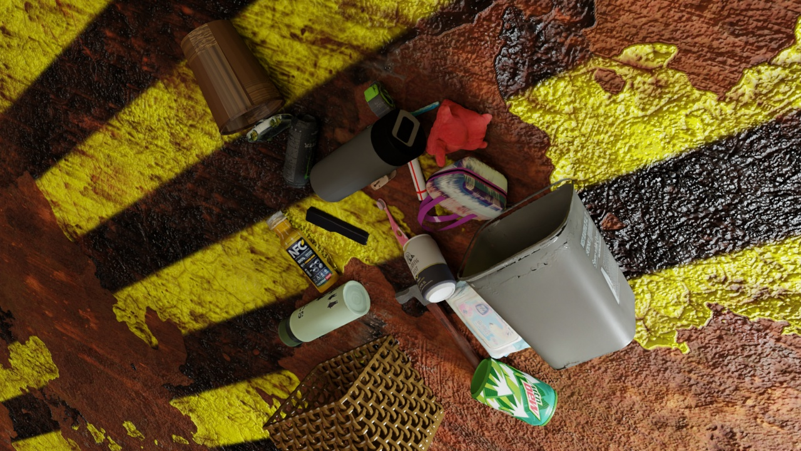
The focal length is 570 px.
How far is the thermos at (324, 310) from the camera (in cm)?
122.7
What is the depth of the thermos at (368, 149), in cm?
97.3
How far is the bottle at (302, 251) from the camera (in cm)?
118.3
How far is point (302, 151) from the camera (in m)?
1.05
